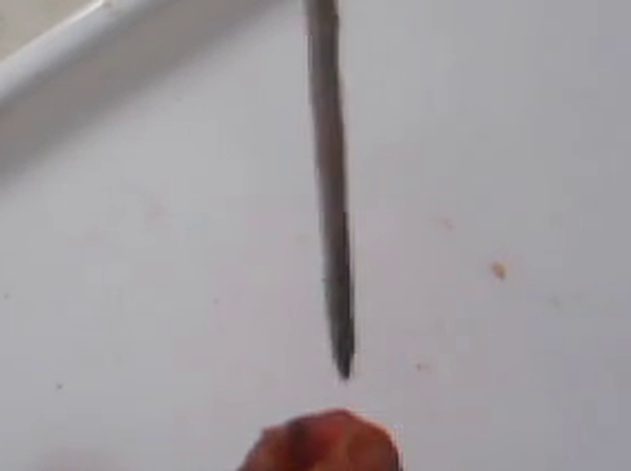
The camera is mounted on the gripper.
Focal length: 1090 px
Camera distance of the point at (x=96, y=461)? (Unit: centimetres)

The point at (x=96, y=461) sits about 24.1 centimetres away.

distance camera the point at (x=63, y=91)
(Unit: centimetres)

23.5 centimetres or so.

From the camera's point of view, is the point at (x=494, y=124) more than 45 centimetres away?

Nope

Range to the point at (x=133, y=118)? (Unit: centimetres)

It's about 23.4 centimetres away.

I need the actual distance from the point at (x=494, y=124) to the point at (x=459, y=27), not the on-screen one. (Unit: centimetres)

It's about 2.1 centimetres.

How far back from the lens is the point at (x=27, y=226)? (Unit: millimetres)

The depth is 239 millimetres.

